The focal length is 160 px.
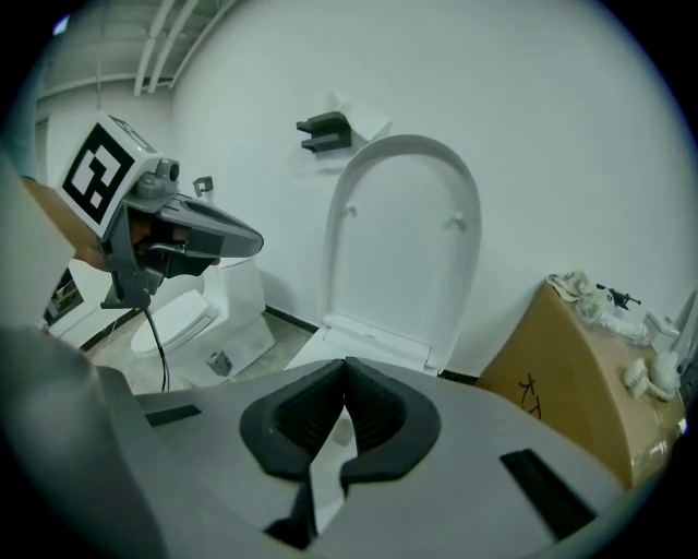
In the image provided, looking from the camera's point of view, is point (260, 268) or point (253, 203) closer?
point (253, 203)

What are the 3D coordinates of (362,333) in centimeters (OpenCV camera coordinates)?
(4.6, 16.6, 47.2)

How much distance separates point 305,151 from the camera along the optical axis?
55.7cm

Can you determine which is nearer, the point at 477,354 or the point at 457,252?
the point at 457,252

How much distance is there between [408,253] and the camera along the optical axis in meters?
0.378

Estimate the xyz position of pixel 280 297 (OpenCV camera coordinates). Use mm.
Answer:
(-445, 135, 1059)

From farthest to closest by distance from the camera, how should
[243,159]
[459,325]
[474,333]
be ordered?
[243,159]
[474,333]
[459,325]

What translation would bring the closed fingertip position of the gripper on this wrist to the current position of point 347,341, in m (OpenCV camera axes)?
(0.008, 0.140, 0.375)

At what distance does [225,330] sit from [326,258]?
62.3cm

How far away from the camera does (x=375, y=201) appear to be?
0.381m

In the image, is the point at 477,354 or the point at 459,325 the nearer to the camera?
the point at 459,325

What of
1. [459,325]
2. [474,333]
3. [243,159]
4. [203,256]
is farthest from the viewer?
[243,159]

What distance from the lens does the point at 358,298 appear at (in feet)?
1.591

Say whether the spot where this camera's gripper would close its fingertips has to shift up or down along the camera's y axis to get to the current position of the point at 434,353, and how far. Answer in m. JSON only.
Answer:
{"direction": "down", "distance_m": 0.147}

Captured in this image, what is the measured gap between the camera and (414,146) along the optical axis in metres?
0.292

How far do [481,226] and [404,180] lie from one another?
0.636ft

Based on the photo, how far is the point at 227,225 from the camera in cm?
12.6

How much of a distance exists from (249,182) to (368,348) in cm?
98.8

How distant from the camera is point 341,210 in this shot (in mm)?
418

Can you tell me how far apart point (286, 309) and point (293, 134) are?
1004 millimetres

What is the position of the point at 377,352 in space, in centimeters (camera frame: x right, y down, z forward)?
(8.8, 21.4, 44.6)

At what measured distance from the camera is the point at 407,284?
1.306 feet

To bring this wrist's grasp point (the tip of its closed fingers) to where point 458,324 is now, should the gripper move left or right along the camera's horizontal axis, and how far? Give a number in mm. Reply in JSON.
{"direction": "right", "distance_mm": 250}

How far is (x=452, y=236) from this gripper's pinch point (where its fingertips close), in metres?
0.343

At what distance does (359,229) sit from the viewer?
42.1 cm

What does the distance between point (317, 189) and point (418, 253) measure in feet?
1.578

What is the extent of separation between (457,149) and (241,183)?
3.413ft
